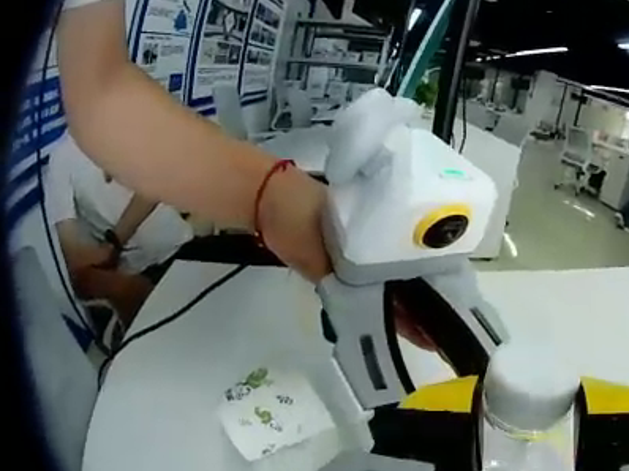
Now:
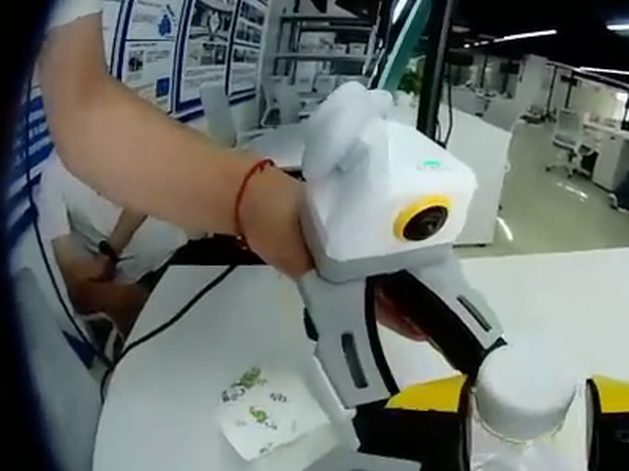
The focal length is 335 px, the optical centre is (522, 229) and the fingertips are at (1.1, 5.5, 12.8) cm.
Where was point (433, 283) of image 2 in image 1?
[448, 293]
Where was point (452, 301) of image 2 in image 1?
[465, 312]
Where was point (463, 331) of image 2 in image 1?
[473, 343]
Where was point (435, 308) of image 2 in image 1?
[447, 319]
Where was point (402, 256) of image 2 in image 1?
[420, 263]
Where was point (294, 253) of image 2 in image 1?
[313, 254]
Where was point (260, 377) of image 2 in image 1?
[267, 377]
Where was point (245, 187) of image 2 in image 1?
[266, 184]
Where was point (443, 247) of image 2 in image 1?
[460, 256]
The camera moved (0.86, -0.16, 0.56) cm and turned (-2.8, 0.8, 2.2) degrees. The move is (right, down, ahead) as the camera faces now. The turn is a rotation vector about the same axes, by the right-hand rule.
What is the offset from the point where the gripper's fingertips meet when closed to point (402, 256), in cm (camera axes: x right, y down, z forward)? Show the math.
Match in image 1: (420, 263)
Lens distortion: too large to triangulate
Depth ~ 14.9 cm
Right of the camera ~ -5.6 cm
Down from the camera ~ 1.3 cm
Offset = (right, down, depth) - fingertips = (-5.6, 1.3, 14.9) - (1.1, 5.5, 12.8) = (-6.7, -4.2, 2.1) cm
If I closed now, would that point be between the fingertips? no
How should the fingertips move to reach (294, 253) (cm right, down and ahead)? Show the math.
Match in image 1: (313, 254)
Lens distortion: too large to triangulate
Depth ~ 14.5 cm
Right of the camera ~ -11.9 cm
Down from the camera ~ 1.3 cm
Offset = (right, down, depth) - fingertips = (-11.9, 1.3, 14.5) - (1.1, 5.5, 12.8) = (-13.0, -4.2, 1.7) cm
If I closed now, would that point be between the fingertips? no
